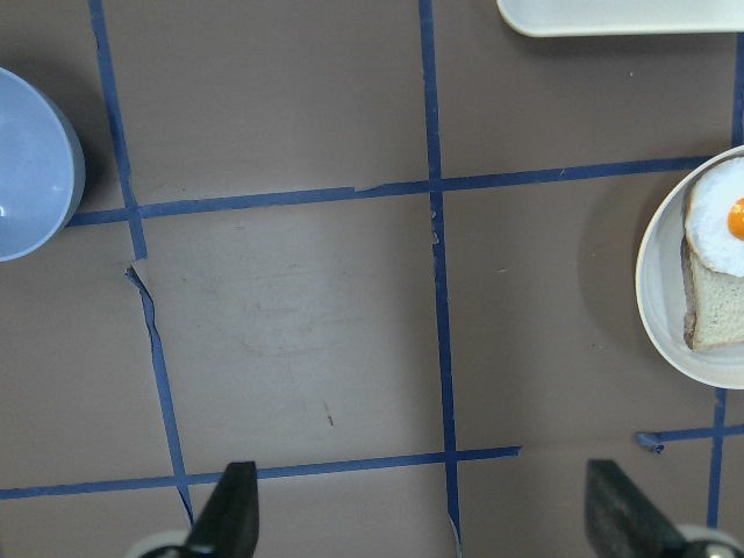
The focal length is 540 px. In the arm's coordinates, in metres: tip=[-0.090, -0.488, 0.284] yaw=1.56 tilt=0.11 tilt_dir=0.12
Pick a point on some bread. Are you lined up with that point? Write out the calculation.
Bread: at (714, 320)
Spot straight below the gripper: (385, 276)
Offset right in the picture ≈ 0.266 m
Offset up in the picture ≈ -0.036 m
Picture right, in the arm's axes = (cos(yaw), sin(yaw)) = (cos(1.56), sin(1.56)) = (0.011, 1.000)
Picture up, in the arm's axes = (-sin(yaw), cos(yaw)) = (-1.000, 0.011)
Move = offset right × picture right + offset up × picture up = 0.266 × (0.011, 1.000) + (-0.036) × (-1.000, 0.011) = (0.039, 0.266) m
New position = tip + move = (-0.090, -0.488) + (0.039, 0.266) = (-0.051, -0.222) m
Length of the move = √(0.039² + 0.266²) = 0.269 m
Lined up (within 0.02 m)? 0.269 ≥ 0.02, so no
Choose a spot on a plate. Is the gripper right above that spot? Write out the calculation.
Plate: at (659, 287)
Spot straight below the gripper: (385, 276)
Offset right in the picture ≈ 0.222 m
Offset up in the picture ≈ -0.011 m
Picture right, in the arm's axes = (cos(yaw), sin(yaw)) = (cos(1.56), sin(1.56)) = (0.011, 1.000)
Picture up, in the arm's axes = (-sin(yaw), cos(yaw)) = (-1.000, 0.011)
Move = offset right × picture right + offset up × picture up = 0.222 × (0.011, 1.000) + (-0.011) × (-1.000, 0.011) = (0.013, 0.222) m
New position = tip + move = (-0.090, -0.488) + (0.013, 0.222) = (-0.077, -0.266) m
Length of the move = √(0.013² + 0.222²) = 0.222 m
Lined up (within 0.02 m)? 0.222 ≥ 0.02, so no
